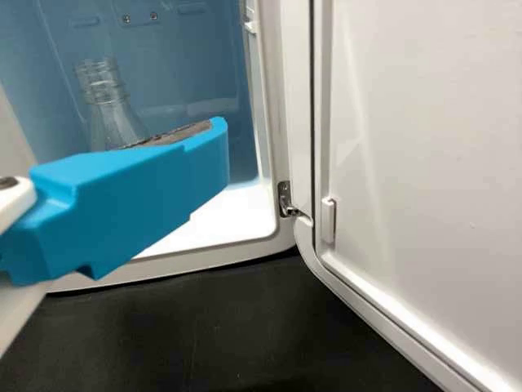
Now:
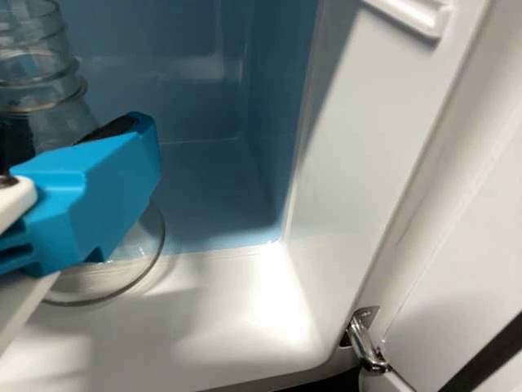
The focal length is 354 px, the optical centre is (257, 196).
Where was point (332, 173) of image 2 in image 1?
[259, 116]
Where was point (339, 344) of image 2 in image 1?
[280, 214]
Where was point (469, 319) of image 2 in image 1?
[304, 154]
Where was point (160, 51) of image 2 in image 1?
[184, 86]
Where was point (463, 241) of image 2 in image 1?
[292, 116]
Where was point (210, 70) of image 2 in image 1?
[216, 94]
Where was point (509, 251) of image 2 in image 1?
[300, 111]
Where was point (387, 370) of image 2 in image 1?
[298, 213]
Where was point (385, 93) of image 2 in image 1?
[257, 63]
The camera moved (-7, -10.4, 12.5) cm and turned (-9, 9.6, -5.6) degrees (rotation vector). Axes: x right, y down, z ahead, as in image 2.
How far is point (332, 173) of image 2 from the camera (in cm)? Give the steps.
Match in image 1: (259, 116)
Lens distortion: small
Corrected for the turn = (259, 116) rotated by (9, -9.6, 5.6) degrees = (209, 51)
Shift in x = 209 - 332 = -123 px
Pixels from centre = 209 - 257 = -48 px
Depth = (focal length * move right - pixels from centre * move ahead) / shift = (354 * (-7) - (-48) * 12.5) / (-123) = (-2478 - (-600)) / (-123) = -1878 / (-123) = 15.3 cm
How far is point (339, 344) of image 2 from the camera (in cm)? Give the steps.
Match in image 1: (280, 214)
Lens distortion: small
Corrected for the turn = (280, 214) rotated by (9, -9.6, 5.6) degrees = (221, 157)
Shift in y = 157 - 344 = -187 px
Pixels from centre = 157 - 196 = -39 px
Depth = (focal length * move down - pixels from centre * move ahead) / shift = (354 * (-10.4) - (-39) * 12.5) / (-187) = (-3681.6 - (-487.5)) / (-187) = -3194.1 / (-187) = 17.1 cm
